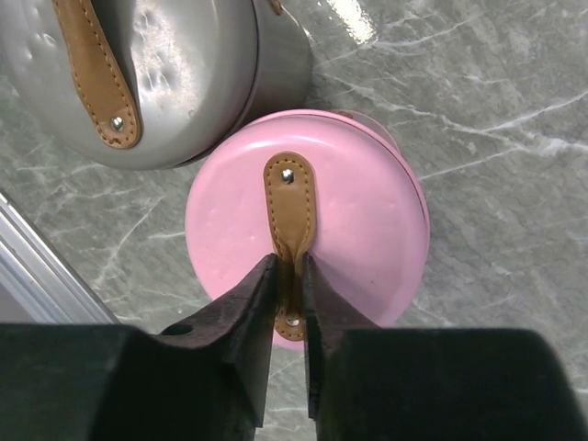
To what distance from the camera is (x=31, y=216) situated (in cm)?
37.7

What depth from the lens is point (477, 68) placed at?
256 mm

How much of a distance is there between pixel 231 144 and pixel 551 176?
24.9 cm

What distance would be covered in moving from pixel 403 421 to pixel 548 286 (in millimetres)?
330

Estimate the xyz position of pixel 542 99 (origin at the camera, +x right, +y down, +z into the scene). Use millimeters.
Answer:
(171, -84, 254)

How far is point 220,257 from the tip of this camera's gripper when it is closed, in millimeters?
31

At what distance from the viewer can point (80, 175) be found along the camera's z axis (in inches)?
13.75

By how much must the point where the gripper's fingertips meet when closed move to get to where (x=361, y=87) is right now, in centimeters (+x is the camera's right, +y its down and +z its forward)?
(5.2, -11.8, 12.6)

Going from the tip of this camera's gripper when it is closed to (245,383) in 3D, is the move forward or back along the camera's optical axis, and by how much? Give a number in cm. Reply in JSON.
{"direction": "back", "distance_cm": 7.3}

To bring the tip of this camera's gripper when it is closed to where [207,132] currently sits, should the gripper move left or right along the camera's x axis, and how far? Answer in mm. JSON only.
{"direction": "left", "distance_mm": 32}

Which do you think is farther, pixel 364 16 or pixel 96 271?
pixel 96 271

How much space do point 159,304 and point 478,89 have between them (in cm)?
35.3

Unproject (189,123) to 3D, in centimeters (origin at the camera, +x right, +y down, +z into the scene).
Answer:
(-4.3, -3.7, 14.0)

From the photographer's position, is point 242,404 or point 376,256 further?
point 376,256

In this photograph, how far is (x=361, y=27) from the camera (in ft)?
0.860

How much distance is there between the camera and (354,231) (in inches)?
5.48

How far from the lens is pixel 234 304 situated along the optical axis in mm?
92

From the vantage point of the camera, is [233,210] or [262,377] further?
[233,210]

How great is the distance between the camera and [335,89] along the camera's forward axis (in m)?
0.279

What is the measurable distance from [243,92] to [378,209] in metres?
0.070

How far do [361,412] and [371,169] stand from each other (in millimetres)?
112

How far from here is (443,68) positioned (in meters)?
0.260

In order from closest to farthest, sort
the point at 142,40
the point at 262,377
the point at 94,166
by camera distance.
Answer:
1. the point at 262,377
2. the point at 142,40
3. the point at 94,166

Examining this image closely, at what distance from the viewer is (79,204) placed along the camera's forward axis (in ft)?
1.181

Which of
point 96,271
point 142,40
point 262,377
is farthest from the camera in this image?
point 96,271

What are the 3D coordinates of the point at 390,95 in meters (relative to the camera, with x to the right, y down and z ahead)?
(0.067, -0.093, 0.273)

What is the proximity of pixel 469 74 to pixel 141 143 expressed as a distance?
9.00 inches
